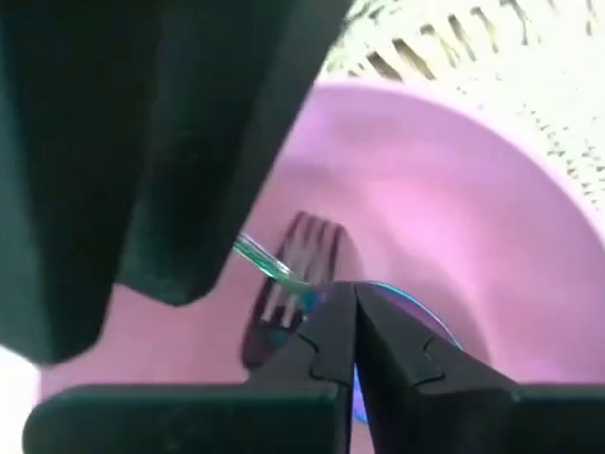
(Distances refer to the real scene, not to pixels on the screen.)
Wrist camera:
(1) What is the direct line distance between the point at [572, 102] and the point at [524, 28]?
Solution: about 0.046 meters
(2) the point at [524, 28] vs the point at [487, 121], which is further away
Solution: the point at [524, 28]
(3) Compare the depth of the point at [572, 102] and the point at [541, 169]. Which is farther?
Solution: the point at [572, 102]
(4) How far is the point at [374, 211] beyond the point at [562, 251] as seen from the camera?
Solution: about 0.052 meters
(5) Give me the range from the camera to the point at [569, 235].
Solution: about 0.095 meters
